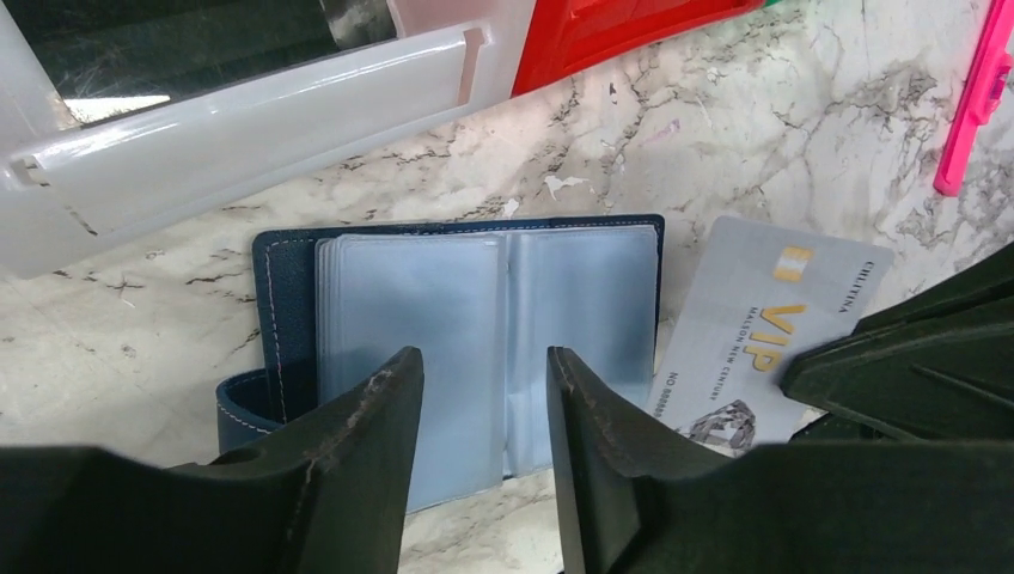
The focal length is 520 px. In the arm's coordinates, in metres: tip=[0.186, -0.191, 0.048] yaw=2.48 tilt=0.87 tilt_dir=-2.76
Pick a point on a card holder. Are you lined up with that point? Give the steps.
Card holder: at (477, 347)
Going straight down, the gripper lands at: (442, 337)
Gap right in the image ≈ 0.014 m
Gap up in the image ≈ -0.006 m
Image right, in the arm's axes = (cos(yaw), sin(yaw)) = (cos(2.48), sin(2.48)) = (-0.789, 0.614)
Image up, in the arm's axes = (-sin(yaw), cos(yaw)) = (-0.614, -0.789)
Move = gap right · image right + gap up · image up = 0.014 · (-0.789, 0.614) + (-0.006) · (-0.614, -0.789) = (-0.007, 0.013) m
Goal = tip + move = (0.186, -0.191) + (-0.007, 0.013) = (0.179, -0.178) m
Distance to move = √((-0.007)² + 0.013²) = 0.015 m
Lined up (within 0.02 m)? 0.015 < 0.02, so yes
